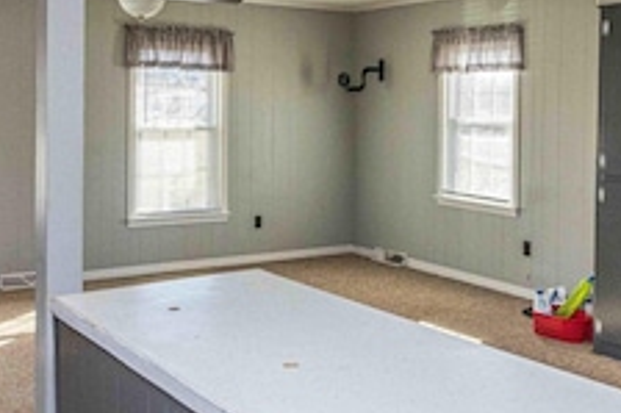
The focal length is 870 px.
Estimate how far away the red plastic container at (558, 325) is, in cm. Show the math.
Edges: (532, 329), (593, 326)
Actual size ≈ 37.1 cm
Size in pixels = √((593 − 532)² + (329 − 326)²) = 61 px
Distance = focal length × actual size / size in pixels = 870 × 37.1 / 61 = 529.1 cm
